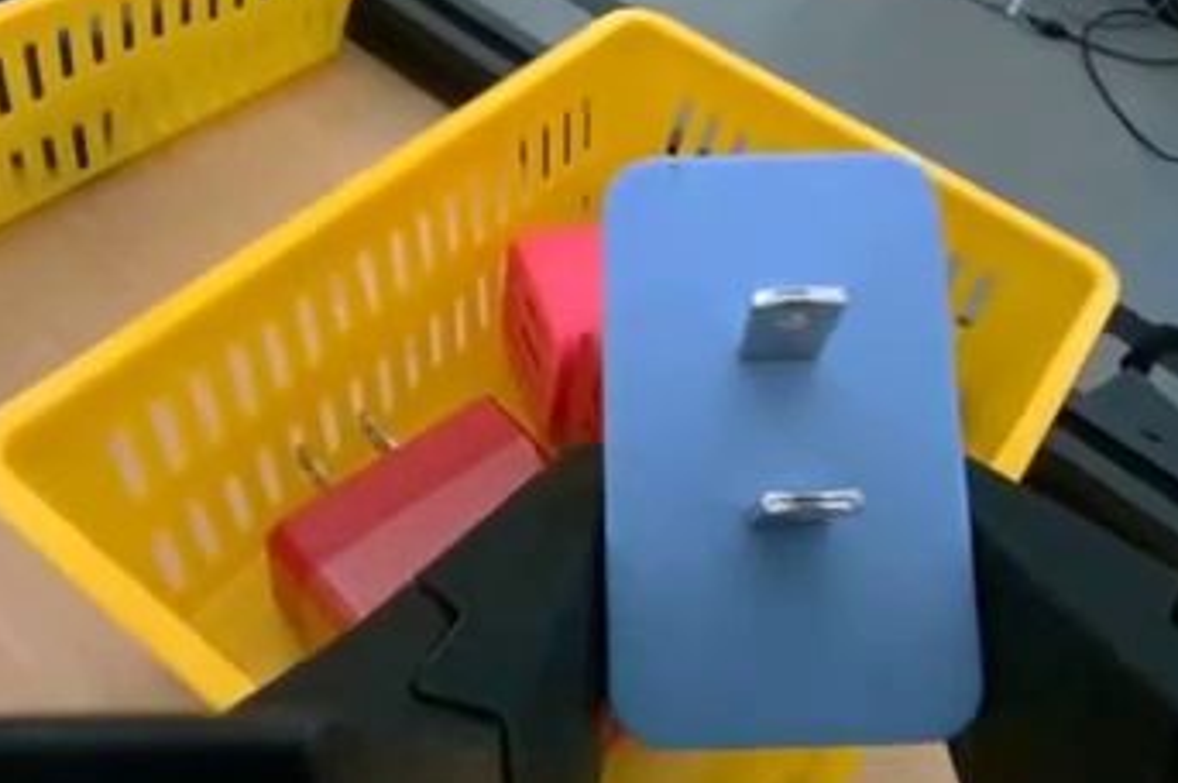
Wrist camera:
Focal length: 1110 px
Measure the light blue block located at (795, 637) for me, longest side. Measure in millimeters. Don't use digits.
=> Forty-six millimetres.
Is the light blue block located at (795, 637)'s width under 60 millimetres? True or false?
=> True.
